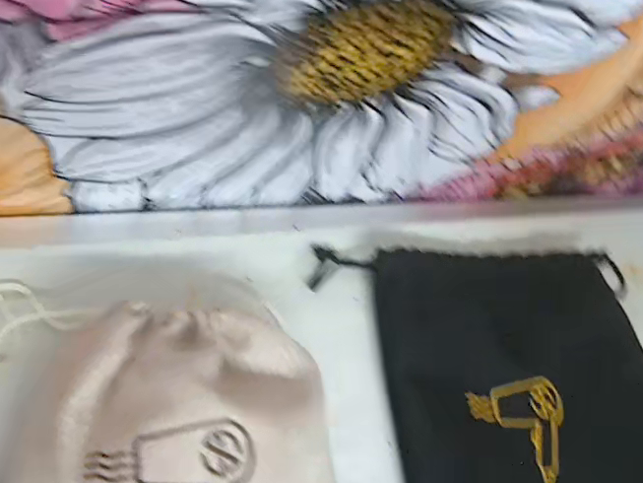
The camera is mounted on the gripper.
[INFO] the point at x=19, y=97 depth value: 30.7 cm
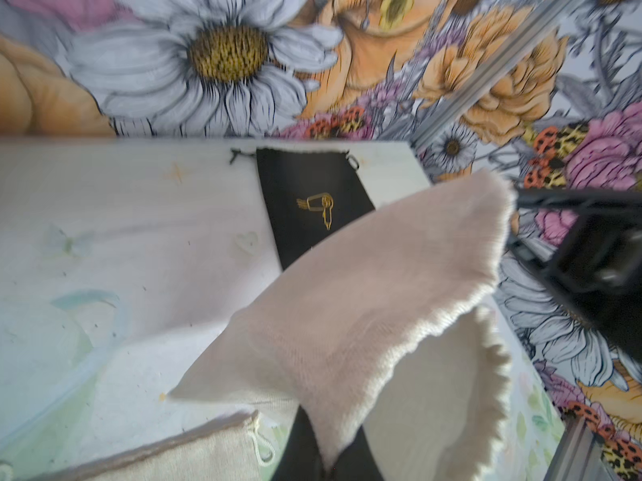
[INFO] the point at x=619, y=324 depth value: 12.9 cm
